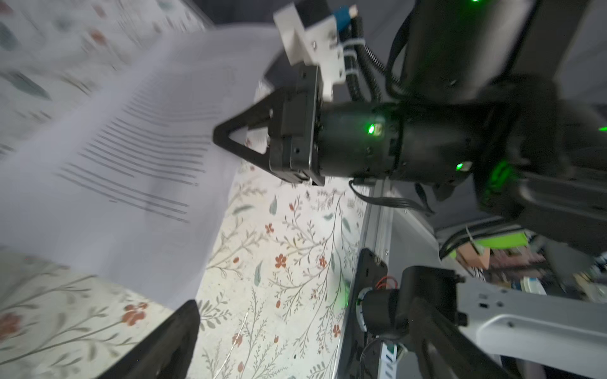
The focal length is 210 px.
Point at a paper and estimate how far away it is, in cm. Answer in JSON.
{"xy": [114, 188], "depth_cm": 22.0}
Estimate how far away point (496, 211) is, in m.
0.126
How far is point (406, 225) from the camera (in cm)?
53.9
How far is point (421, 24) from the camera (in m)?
0.115
